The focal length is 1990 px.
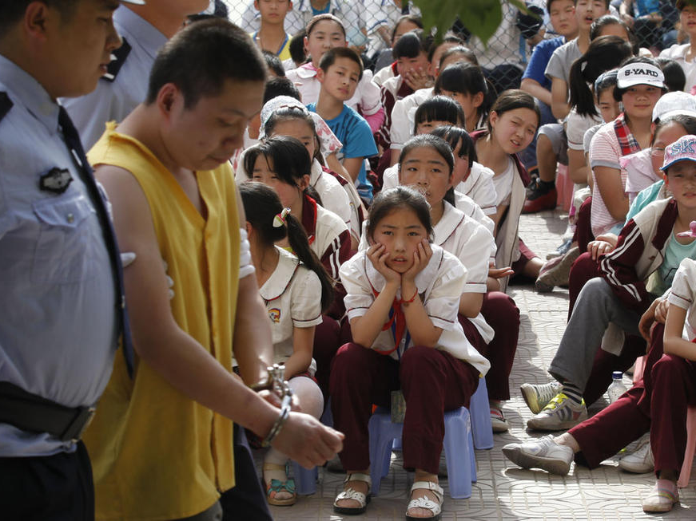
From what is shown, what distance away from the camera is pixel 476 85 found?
40.4 ft

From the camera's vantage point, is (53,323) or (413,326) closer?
(53,323)

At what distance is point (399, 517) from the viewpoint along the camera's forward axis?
23.7 ft

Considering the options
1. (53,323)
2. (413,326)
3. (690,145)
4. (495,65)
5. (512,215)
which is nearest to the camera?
(53,323)

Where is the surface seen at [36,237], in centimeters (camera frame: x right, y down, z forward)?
(-49, -4, 310)

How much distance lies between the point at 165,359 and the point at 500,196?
24.6ft

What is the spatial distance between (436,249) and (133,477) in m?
3.92

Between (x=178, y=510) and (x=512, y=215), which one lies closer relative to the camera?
(x=178, y=510)

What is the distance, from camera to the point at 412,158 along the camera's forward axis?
28.6ft

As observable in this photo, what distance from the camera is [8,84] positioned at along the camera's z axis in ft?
10.6

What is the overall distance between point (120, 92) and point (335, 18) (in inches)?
383

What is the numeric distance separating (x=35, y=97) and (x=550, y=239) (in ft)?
36.6

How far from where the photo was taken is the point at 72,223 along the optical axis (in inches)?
125

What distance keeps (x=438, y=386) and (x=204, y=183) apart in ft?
10.8

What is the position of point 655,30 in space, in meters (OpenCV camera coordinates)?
(2.82, -2.11, 18.19)

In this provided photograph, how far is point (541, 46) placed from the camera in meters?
16.3

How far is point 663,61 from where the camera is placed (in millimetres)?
12780

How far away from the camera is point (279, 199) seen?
7.48 meters

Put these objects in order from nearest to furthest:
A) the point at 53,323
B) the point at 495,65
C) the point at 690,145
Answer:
the point at 53,323 < the point at 690,145 < the point at 495,65

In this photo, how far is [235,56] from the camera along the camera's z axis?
363 centimetres

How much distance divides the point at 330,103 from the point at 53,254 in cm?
890

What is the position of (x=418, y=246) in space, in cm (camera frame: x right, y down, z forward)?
(26, -5, 738)

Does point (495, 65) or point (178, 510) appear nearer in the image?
point (178, 510)
